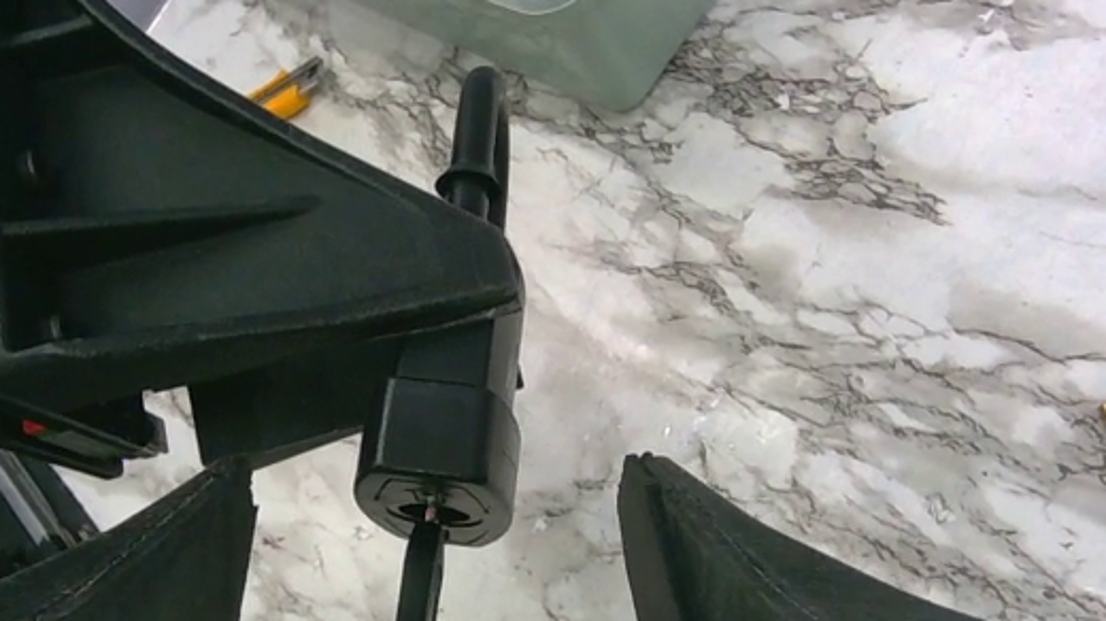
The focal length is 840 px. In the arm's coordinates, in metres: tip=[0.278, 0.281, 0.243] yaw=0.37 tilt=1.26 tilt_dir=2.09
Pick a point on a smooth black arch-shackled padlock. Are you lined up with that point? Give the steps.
Smooth black arch-shackled padlock: at (441, 434)
Going straight down, the gripper lands at: (441, 476)
Gap right in the picture ≈ 0.007 m
Gap up in the picture ≈ 0.004 m
Picture right, in the arm's axes = (cos(yaw), sin(yaw)) = (cos(0.37), sin(0.37)) = (0.932, 0.362)
Picture up, in the arm's axes = (-sin(yaw), cos(yaw)) = (-0.362, 0.932)
Move = gap right × picture right + gap up × picture up = 0.007 × (0.932, 0.362) + 0.004 × (-0.362, 0.932) = (0.005, 0.006) m
New position = tip + move = (0.278, 0.281) + (0.005, 0.006) = (0.283, 0.287) m
Length of the move = √(0.005² + 0.006²) = 0.008 m
Lined up (within 0.02 m)? 0.008 < 0.02, so yes
